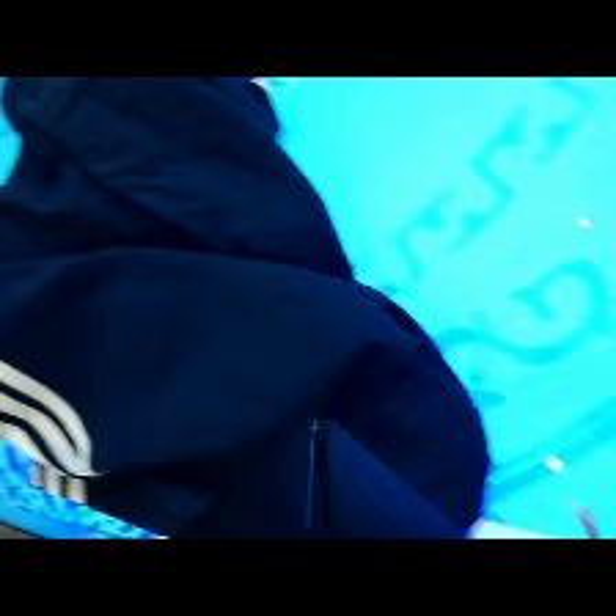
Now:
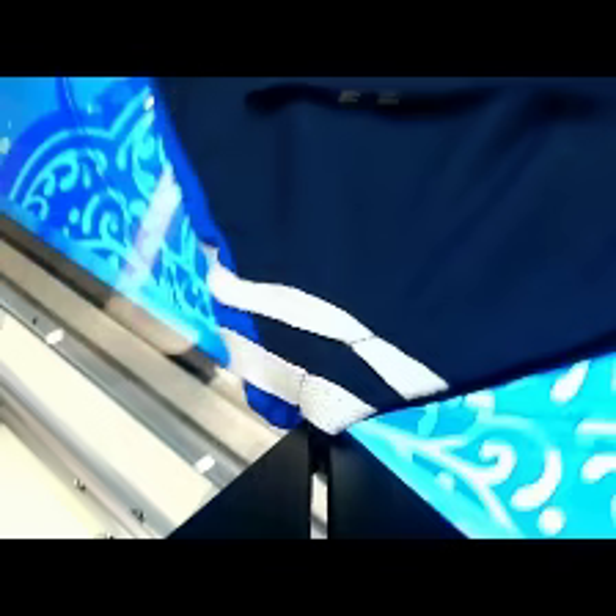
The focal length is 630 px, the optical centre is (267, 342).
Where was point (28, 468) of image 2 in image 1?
out of view
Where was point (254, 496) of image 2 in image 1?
on the gripper
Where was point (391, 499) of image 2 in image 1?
on the gripper
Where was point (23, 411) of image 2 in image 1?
out of view
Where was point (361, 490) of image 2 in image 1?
on the gripper
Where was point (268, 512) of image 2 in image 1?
on the gripper
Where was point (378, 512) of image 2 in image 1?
on the gripper
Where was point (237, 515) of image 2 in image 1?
on the gripper
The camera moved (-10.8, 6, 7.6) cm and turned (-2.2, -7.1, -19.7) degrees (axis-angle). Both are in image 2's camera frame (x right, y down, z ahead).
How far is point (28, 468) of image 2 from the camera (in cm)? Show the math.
Match in image 1: out of view, so can't triangulate
Estimated depth ≈ 53.4 cm
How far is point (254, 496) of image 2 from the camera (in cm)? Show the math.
Match in image 1: it moves with the camera, so can't triangulate
Estimated depth ≈ 11.7 cm
